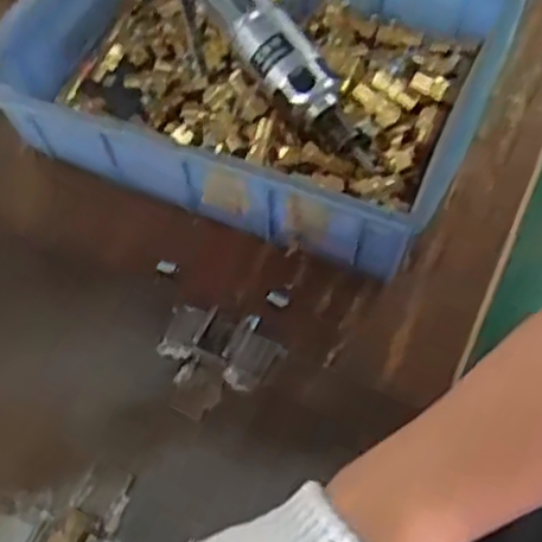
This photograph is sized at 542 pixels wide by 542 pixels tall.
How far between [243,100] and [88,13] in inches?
6.08

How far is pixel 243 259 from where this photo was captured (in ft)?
1.691

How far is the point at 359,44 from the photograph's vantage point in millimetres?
559

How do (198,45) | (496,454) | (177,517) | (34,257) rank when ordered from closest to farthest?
(496,454)
(177,517)
(34,257)
(198,45)

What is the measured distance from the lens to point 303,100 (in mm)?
488

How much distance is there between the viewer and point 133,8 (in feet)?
1.967

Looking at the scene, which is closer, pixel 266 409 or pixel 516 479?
pixel 516 479

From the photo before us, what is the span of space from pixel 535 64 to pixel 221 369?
0.331 m

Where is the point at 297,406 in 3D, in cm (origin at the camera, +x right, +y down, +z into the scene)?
(1.4, 7.4, 44.0)

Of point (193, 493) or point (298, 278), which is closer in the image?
point (193, 493)

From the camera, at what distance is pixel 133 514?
420 mm

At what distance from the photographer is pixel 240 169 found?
444 millimetres

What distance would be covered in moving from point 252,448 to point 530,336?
156 millimetres

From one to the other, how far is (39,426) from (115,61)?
10.84 inches

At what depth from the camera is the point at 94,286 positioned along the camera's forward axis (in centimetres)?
49.4

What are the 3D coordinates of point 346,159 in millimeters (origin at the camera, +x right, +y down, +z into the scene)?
(46, -69, 499)

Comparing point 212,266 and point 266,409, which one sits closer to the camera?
point 266,409

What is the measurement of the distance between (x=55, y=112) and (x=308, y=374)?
8.47 inches

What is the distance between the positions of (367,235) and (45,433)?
20.9 centimetres

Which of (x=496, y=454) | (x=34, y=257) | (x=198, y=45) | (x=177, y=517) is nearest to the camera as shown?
(x=496, y=454)

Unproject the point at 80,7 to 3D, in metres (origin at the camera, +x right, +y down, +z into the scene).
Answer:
(-0.139, -0.191, 0.572)

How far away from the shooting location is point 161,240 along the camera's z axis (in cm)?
51.8

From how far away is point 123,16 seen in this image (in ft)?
1.982
